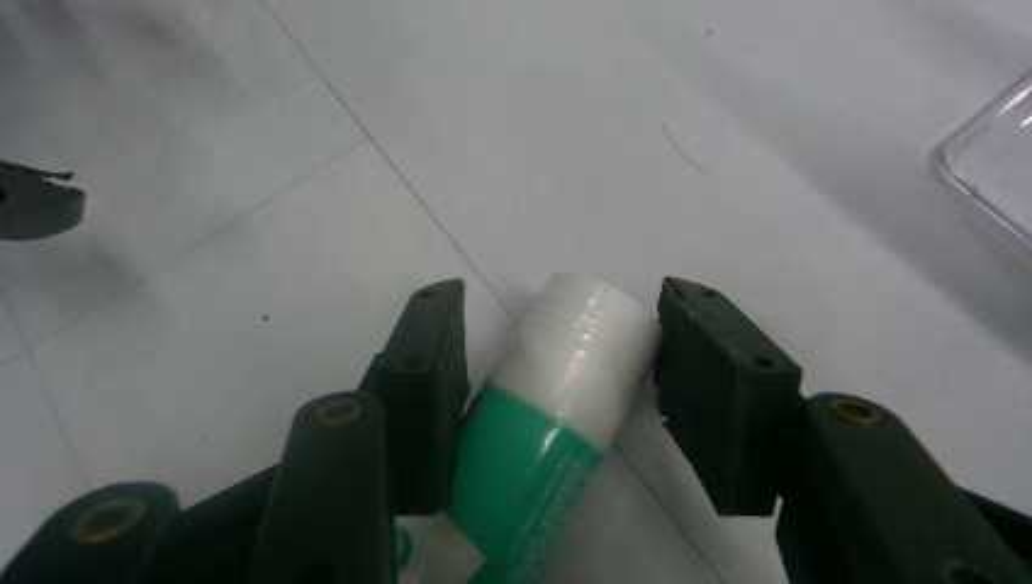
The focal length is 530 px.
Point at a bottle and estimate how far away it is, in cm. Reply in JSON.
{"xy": [553, 402], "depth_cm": 8.4}
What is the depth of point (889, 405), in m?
0.107
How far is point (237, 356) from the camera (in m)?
0.114
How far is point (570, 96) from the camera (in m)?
0.135
